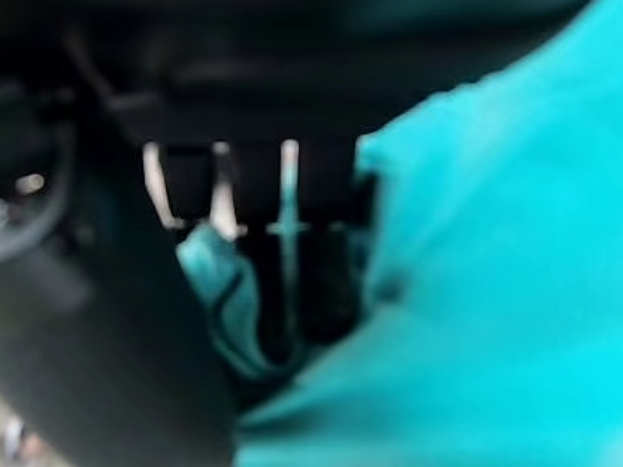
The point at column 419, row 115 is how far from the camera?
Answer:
15.6 cm
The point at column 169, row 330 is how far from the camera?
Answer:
7.2 cm
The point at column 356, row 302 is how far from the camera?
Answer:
11.2 cm
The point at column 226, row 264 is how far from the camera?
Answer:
10.2 cm
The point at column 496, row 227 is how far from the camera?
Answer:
14.3 cm
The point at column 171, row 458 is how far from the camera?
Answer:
8.6 cm
